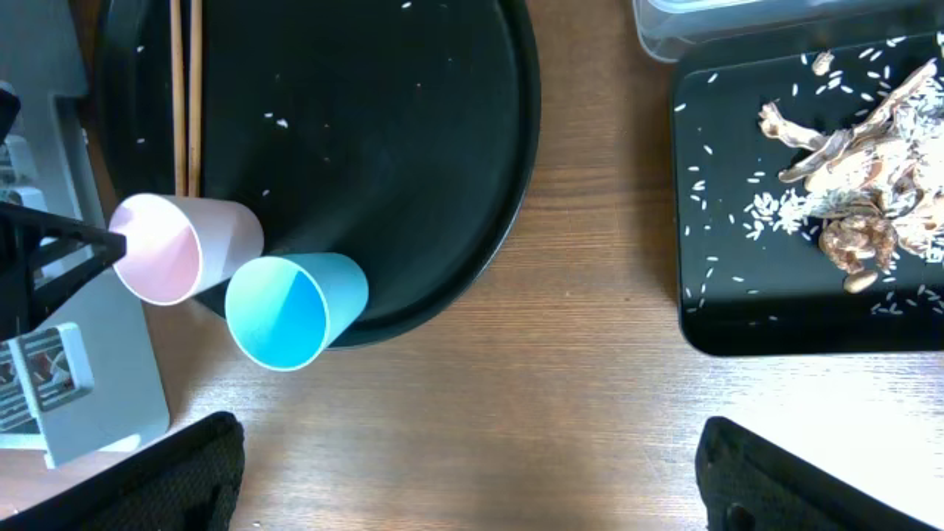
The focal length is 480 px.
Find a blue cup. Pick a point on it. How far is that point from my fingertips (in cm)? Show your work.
Where the fingertips would meet: at (466, 441), depth ≈ 9.5 cm
Blue cup: at (297, 294), depth ≈ 37.1 cm
Forward = object depth − fingertip depth = 37.1 − 9.5 = 27.6 cm
Right of the fingertips ≈ -13.2 cm
Down from the fingertips ≈ -1.2 cm
Distance = √(forward² + right² + down²) = √(27.6² + (-13.2)² + (-1.2)²) = 30.6 cm
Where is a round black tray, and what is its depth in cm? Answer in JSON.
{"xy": [398, 81], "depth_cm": 34.7}
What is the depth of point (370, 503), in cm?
43.0
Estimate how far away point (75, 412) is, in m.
0.385
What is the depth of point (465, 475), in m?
0.402
